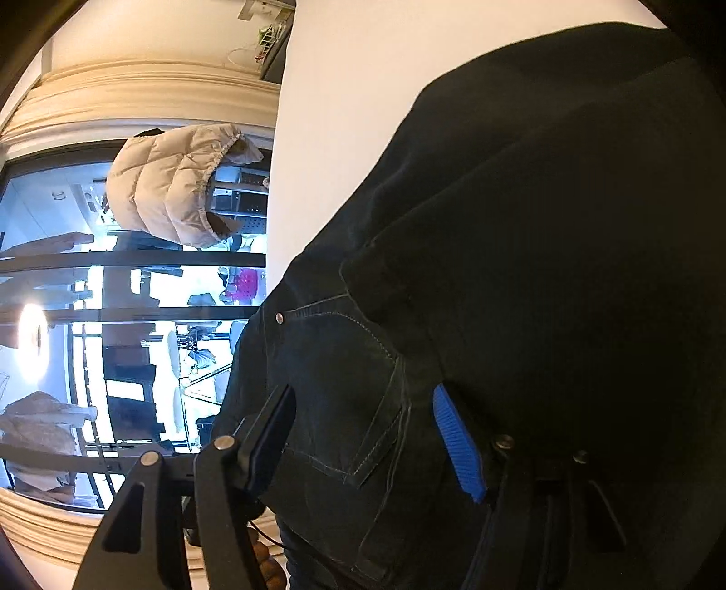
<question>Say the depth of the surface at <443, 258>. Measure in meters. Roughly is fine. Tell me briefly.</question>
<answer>The surface at <443, 258> appears at a camera distance of 0.11 meters.</answer>
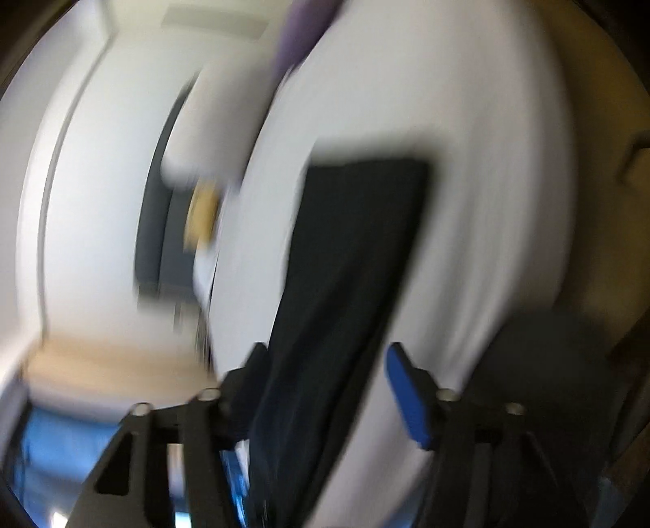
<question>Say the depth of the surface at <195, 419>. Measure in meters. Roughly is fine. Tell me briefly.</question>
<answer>The surface at <195, 419> appears at a camera distance of 0.06 meters.</answer>
